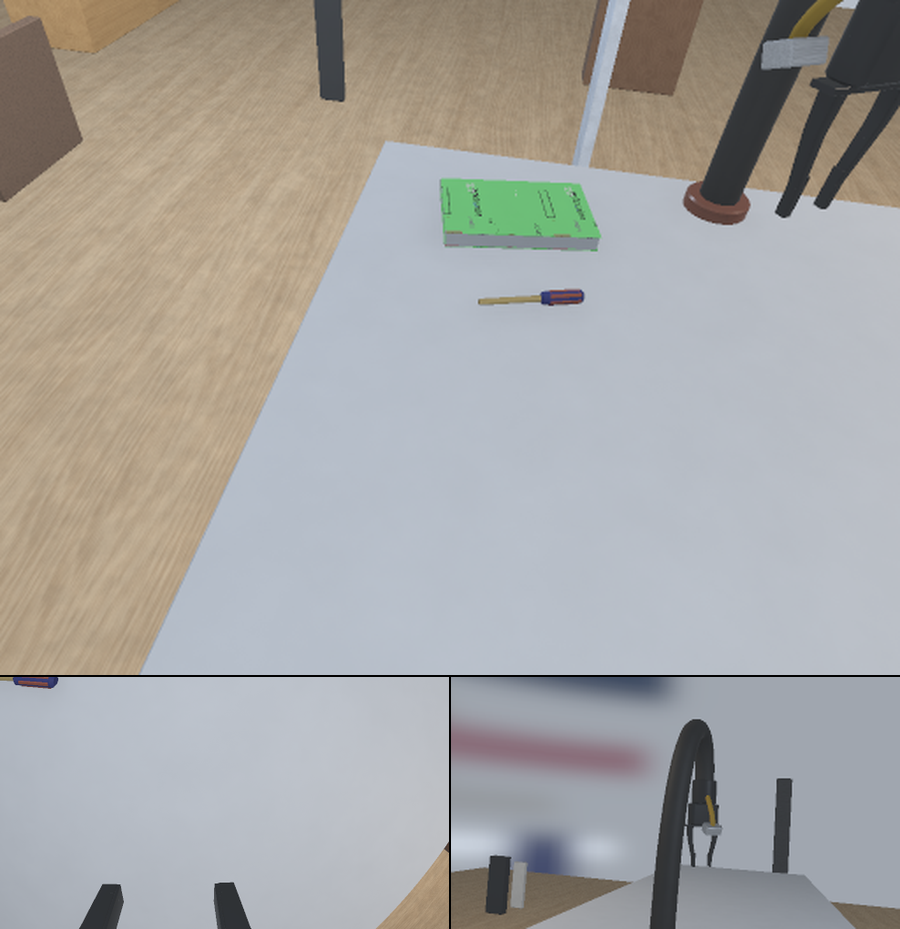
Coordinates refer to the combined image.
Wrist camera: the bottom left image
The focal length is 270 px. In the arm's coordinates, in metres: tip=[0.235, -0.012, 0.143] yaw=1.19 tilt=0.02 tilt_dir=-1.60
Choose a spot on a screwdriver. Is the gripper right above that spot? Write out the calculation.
Screwdriver: at (23, 678)
Where the gripper would land: (180, 786)
Error right in the picture ≈ -0.155 m
Error up in the picture ≈ 0.129 m
Picture right, in the arm's axes = (cos(yaw), sin(yaw)) = (cos(1.19), sin(1.19)) = (0.372, 0.928)
Picture up, in the arm's axes = (-sin(yaw), cos(yaw)) = (-0.928, 0.372)
Move = error right · picture right + error up · picture up = -0.155 · (0.372, 0.928) + 0.129 · (-0.928, 0.372) = (-0.177, -0.096) m
Goal = tip + move = (0.235, -0.012) + (-0.177, -0.096) = (0.058, -0.108) m
Distance to move = √((-0.177)² + (-0.096)²) = 0.201 m
Lined up (within 0.02 m)? 0.201 ≥ 0.02, so no
